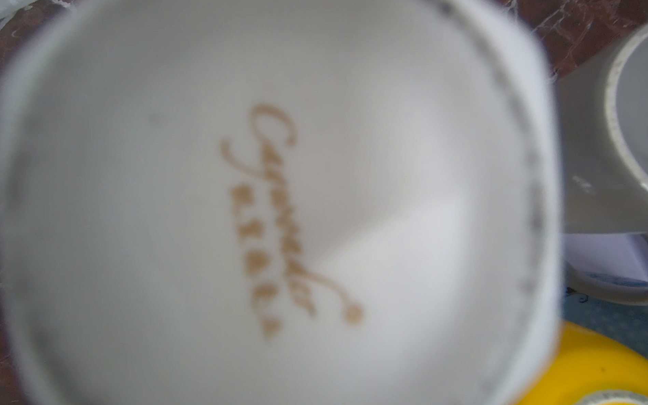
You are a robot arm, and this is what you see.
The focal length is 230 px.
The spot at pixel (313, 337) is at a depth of 8.1 cm.
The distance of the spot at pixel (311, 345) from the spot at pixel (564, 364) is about 10.2 cm.
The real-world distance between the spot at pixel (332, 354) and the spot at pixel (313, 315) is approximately 1.3 cm.
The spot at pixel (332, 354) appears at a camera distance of 7.3 cm.
